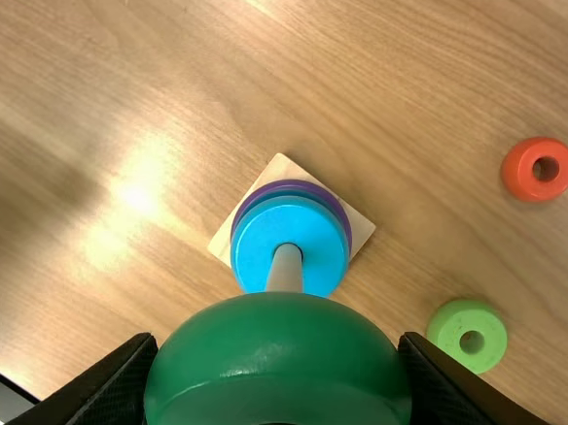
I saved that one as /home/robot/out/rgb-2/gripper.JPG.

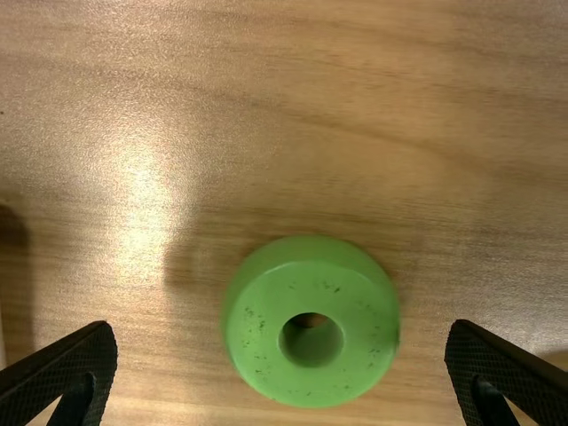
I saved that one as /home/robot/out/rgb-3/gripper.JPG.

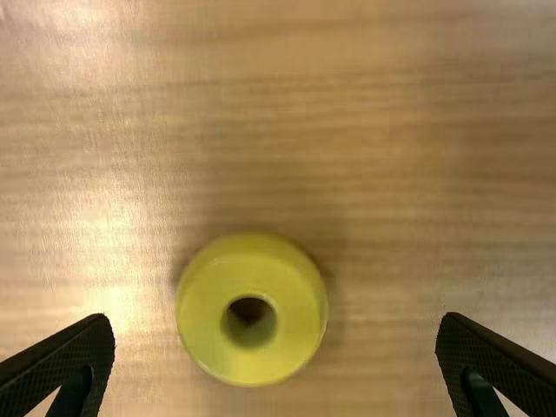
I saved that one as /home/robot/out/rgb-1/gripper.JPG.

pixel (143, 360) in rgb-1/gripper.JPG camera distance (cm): 12.6
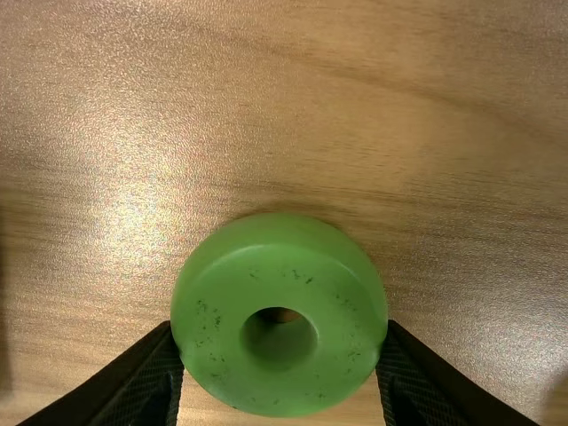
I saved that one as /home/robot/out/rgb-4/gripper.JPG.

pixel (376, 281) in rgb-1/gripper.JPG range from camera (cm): 12.0
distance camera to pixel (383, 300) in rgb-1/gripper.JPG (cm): 12.1
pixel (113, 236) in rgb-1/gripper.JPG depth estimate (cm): 11.9
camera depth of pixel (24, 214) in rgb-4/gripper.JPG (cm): 9.3
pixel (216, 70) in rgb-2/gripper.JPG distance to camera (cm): 26.6
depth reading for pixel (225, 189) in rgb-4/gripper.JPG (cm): 8.8
